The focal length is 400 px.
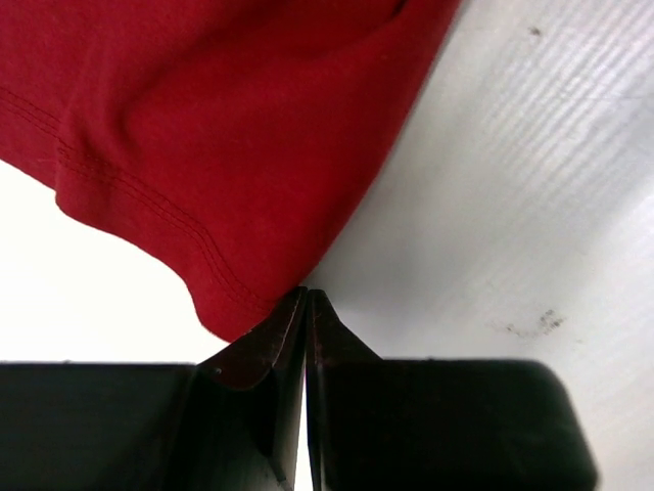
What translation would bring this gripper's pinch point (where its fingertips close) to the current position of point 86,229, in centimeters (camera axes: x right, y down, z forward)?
(-9.9, -2.7, 2.5)

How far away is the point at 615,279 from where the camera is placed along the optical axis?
0.114 metres

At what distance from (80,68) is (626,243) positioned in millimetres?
177

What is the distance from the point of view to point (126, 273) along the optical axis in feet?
0.591

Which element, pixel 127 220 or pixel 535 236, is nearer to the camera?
pixel 535 236

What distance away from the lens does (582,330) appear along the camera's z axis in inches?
4.91

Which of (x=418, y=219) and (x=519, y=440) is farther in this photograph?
(x=418, y=219)

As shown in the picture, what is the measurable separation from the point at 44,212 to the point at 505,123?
189 mm

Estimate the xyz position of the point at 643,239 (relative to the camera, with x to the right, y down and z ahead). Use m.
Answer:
(0.087, -0.003, 0.107)

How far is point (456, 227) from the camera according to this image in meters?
0.122

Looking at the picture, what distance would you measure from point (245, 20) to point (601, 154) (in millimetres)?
99

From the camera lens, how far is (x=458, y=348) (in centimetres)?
14.3

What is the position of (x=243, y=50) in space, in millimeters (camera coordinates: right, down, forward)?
(-22, -56, 110)

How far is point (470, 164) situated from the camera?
0.365 ft

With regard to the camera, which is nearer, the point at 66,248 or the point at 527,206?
the point at 527,206

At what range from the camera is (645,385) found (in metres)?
0.127

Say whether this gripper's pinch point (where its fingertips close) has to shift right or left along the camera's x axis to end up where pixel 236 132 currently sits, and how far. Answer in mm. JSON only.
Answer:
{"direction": "left", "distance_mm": 20}

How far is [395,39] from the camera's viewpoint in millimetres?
96

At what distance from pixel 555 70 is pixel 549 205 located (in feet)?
0.115

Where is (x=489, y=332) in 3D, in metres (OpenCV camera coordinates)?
(0.057, 0.028, 0.136)

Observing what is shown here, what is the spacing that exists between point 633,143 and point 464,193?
0.135ft

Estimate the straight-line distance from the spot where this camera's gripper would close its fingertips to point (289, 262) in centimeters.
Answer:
2.0

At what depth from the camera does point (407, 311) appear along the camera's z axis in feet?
0.466

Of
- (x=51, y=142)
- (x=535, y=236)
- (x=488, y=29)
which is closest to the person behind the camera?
(x=488, y=29)

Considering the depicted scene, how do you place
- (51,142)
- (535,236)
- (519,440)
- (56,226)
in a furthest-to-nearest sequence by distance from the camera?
(56,226) > (51,142) > (535,236) > (519,440)

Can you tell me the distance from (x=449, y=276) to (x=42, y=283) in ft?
0.660

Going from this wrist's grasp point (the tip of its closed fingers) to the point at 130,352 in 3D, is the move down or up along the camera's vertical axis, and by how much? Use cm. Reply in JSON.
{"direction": "down", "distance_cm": 3.6}
